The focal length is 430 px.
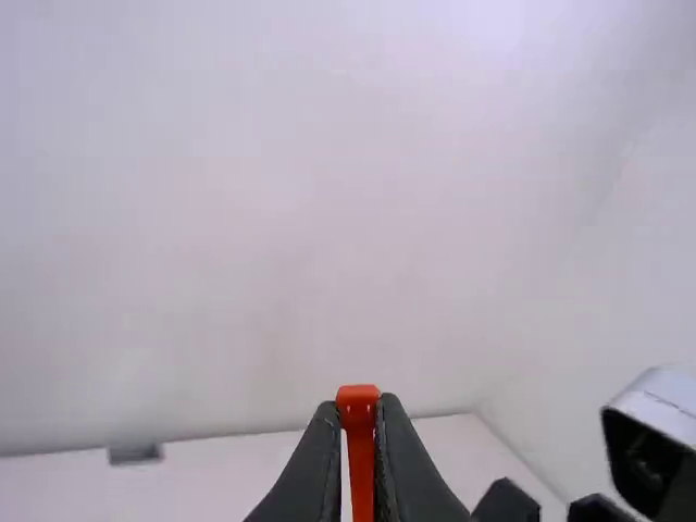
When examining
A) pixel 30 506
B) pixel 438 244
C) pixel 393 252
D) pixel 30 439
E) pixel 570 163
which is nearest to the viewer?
pixel 30 506

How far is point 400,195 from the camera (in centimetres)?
63.5

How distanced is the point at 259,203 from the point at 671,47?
898 mm

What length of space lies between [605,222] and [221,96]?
0.841 meters

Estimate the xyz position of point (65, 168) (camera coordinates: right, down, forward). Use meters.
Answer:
(-0.273, -0.091, 0.394)

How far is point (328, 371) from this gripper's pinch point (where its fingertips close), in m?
0.649

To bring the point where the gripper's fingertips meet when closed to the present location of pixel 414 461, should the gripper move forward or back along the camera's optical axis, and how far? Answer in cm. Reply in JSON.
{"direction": "back", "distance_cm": 3.0}

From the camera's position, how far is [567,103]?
0.749 metres

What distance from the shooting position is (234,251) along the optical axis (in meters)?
0.527

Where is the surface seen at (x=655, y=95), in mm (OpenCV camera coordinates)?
(625, -357, 882)

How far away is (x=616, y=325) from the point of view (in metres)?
0.873

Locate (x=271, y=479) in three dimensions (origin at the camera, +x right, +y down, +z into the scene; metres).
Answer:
(-0.123, 0.307, 0.605)

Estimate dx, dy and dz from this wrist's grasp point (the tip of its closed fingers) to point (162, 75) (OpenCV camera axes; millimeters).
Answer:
(-187, -216, 308)

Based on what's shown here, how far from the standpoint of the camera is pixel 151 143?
0.424 m

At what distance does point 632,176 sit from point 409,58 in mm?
634

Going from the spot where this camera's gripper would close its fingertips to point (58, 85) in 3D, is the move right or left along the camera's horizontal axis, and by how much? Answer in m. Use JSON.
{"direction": "left", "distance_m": 0.259}

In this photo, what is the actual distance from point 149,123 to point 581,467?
99.0 centimetres

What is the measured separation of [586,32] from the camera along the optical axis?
0.692 metres

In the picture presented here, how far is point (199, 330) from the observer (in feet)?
1.805

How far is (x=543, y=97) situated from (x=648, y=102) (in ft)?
1.170

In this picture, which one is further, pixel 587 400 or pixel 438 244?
pixel 587 400

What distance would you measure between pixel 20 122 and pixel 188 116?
140 millimetres

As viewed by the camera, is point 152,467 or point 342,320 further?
point 342,320

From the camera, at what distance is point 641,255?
0.860 meters

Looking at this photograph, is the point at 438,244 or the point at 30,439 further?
the point at 438,244

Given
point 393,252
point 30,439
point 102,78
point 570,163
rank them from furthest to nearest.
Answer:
point 570,163
point 393,252
point 30,439
point 102,78

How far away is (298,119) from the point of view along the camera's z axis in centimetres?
49.7
